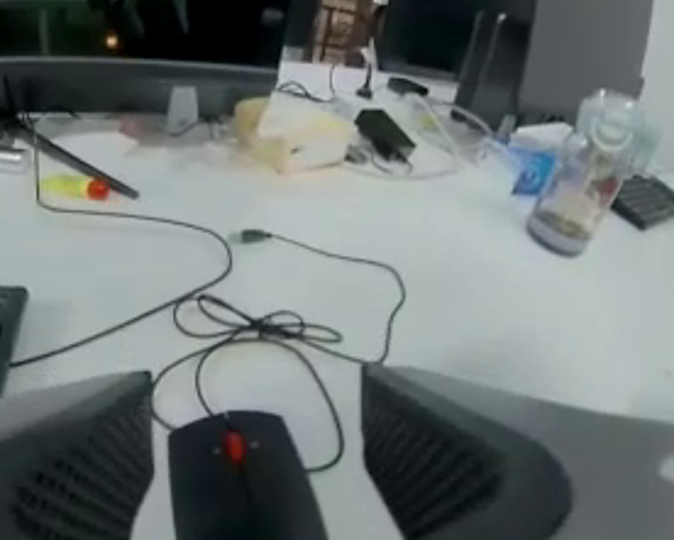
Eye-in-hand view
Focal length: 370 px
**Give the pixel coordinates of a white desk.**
(201, 186)

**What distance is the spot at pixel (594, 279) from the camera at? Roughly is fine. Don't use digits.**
Thirty-nine centimetres

